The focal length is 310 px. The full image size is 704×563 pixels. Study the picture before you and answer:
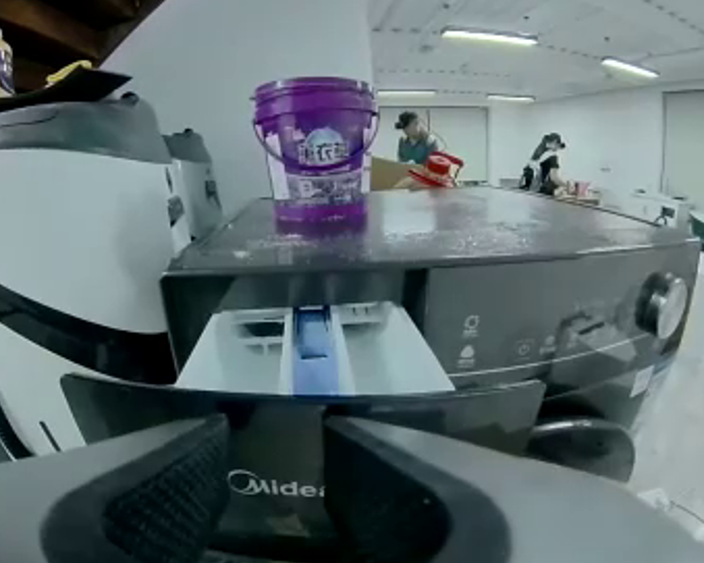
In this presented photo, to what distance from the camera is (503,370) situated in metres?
0.267

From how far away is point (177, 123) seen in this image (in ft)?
4.384

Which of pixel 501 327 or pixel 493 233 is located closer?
pixel 501 327

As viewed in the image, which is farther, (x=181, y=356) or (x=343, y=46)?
(x=343, y=46)

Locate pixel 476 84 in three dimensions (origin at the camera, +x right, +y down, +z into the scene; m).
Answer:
(2.549, -3.725, 5.459)

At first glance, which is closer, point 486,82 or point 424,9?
point 424,9

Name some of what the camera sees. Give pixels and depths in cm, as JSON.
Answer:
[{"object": "dark washing machine", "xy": [553, 296], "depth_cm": 25.3}, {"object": "purple bucket", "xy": [316, 154], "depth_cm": 36.8}]

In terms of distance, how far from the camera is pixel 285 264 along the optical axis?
0.752 feet

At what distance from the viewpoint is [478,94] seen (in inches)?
222.23

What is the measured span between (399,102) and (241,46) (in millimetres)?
5056

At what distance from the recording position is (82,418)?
10.9 centimetres

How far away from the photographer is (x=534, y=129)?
5445 millimetres

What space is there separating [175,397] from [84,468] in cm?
5.7

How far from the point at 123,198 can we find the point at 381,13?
161.67 inches

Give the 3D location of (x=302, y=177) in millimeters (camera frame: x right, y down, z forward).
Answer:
(-60, -132, 381)

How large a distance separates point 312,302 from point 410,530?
6.85 inches

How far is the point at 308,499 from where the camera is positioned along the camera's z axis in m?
0.128

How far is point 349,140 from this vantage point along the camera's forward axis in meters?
0.375
